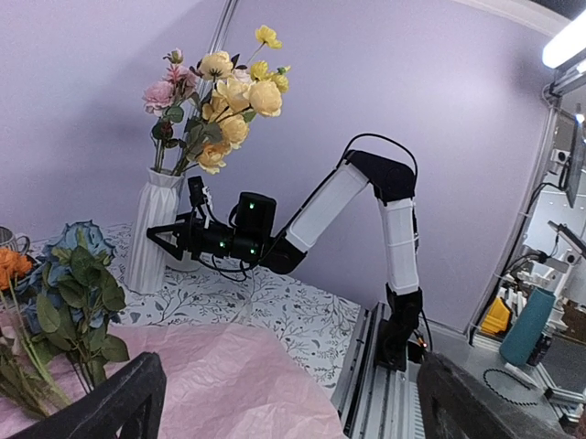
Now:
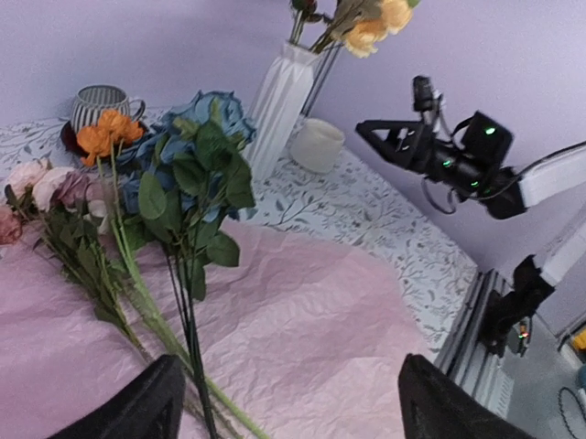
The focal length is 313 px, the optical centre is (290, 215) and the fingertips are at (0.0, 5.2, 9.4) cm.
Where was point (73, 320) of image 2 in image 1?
[8, 425]
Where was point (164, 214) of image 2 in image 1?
[60, 327]
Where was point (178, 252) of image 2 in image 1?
[79, 359]
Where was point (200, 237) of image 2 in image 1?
[94, 341]
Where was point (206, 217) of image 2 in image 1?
[92, 323]
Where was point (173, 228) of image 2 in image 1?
[70, 337]
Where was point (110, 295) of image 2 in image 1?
[33, 399]
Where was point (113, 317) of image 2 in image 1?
[39, 415]
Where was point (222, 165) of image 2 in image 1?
[94, 280]
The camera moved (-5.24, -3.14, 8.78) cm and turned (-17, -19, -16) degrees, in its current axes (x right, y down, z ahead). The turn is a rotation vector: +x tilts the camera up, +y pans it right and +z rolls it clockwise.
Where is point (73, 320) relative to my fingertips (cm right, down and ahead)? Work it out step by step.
Same point in image 1: (8, 425)
Lens distortion: too large to triangulate
Depth ≈ 24.2 cm
Right of the camera ≈ -21.1 cm
Down from the camera ≈ 10.2 cm
Offset = (right, down, depth) − fingertips = (-21.1, 10.2, 24.2) − (0.0, 5.2, 9.4) = (-21.1, 5.0, 14.8) cm
Is that point where the fingertips would close? no
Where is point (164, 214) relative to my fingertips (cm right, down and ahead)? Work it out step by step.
Same point in image 1: (60, 327)
Lens distortion: too large to triangulate
Depth ≈ 30.3 cm
Right of the camera ≈ -12.9 cm
Down from the camera ≈ -0.1 cm
Offset = (right, down, depth) − fingertips = (-12.9, -0.1, 30.3) − (0.0, 5.2, 9.4) = (-12.9, -5.3, 20.9) cm
Is that point where the fingertips would close? no
